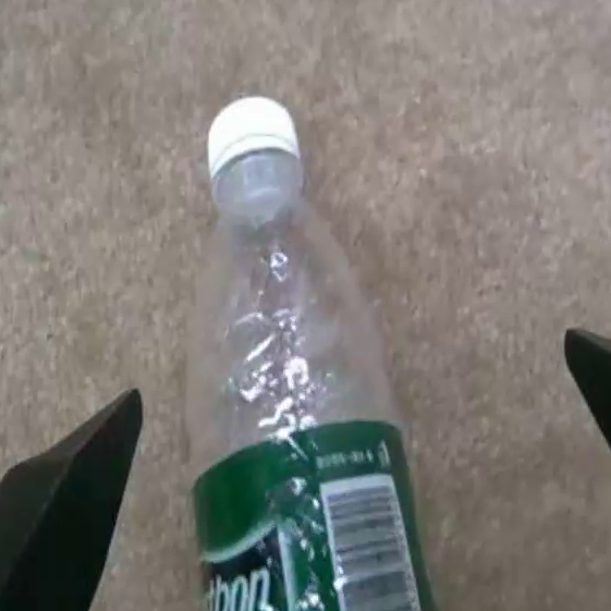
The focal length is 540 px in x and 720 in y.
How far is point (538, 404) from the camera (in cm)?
17.8
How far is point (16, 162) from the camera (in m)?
0.196
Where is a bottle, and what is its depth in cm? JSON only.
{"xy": [316, 597], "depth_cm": 10.7}
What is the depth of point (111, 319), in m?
0.180
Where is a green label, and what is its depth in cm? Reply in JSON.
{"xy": [313, 561], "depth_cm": 11.0}
